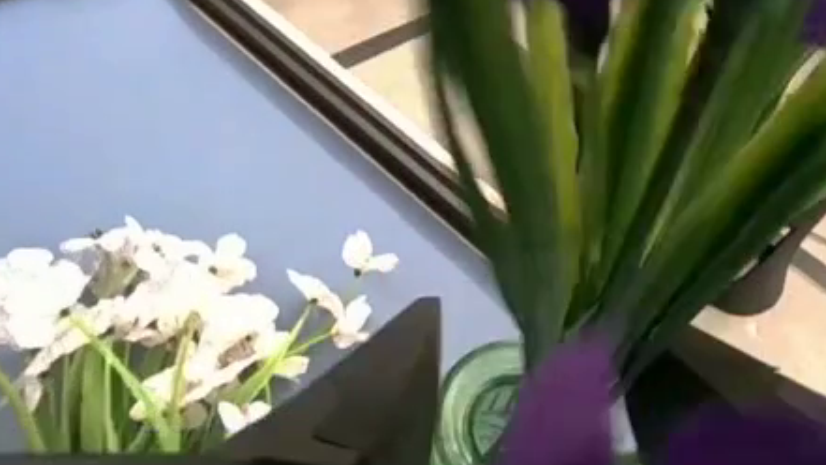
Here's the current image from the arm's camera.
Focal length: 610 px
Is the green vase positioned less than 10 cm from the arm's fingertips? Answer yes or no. yes
